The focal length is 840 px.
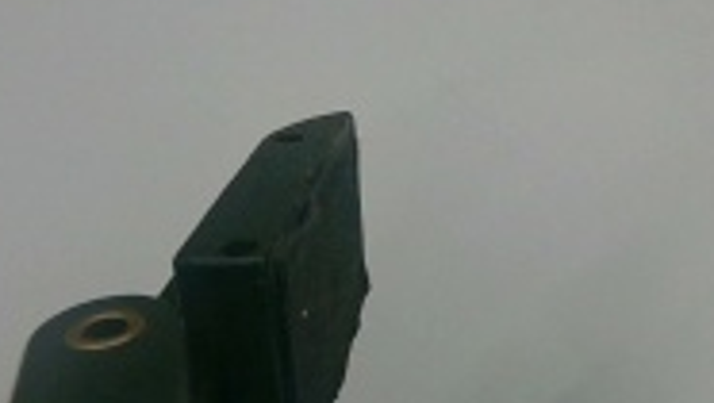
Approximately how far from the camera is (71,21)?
0.219 m

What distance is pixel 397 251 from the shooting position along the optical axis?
16.7cm

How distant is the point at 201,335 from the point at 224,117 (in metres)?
0.117

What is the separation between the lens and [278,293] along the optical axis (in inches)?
3.15

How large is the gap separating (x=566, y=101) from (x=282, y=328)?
129 mm

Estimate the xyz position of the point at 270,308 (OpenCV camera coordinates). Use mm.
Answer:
(-8, 10, 80)

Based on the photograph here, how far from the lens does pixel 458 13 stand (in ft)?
0.705

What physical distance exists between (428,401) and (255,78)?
92 mm

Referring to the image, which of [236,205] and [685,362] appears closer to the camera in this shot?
[236,205]

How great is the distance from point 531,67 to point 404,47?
0.031 metres

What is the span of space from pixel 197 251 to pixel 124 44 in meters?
0.144

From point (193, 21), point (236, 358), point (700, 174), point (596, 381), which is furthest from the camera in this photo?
point (193, 21)

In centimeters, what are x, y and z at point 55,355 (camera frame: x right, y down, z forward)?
(-2.5, 1.3, 7.7)

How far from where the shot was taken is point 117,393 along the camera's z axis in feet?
0.234

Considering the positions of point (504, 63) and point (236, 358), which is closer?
point (236, 358)

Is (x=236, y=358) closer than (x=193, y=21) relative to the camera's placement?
Yes

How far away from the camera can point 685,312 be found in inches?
5.95

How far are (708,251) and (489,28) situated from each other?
0.082m

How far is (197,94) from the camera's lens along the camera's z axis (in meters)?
0.199

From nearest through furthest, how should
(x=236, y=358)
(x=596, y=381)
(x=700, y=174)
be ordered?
(x=236, y=358)
(x=596, y=381)
(x=700, y=174)

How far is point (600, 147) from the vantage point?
181 mm

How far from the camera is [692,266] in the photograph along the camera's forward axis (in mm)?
158

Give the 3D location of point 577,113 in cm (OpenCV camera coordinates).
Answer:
(5.2, -2.1, 18.9)
